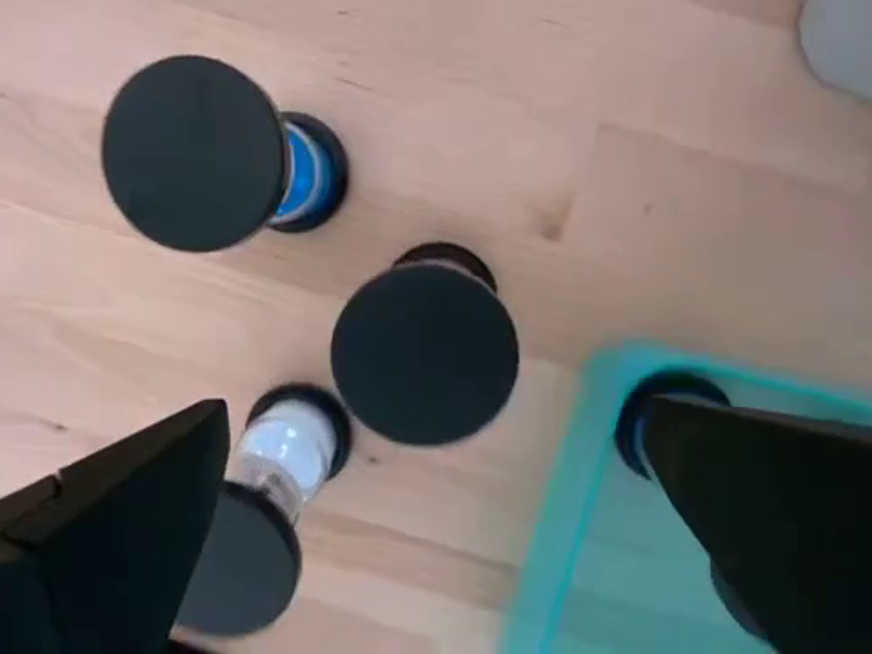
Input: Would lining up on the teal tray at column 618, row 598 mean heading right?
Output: Yes.
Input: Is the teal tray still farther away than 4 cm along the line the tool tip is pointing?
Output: Yes.
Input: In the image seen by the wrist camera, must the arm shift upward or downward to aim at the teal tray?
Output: Down.
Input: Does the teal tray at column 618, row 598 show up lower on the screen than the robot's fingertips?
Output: Yes.
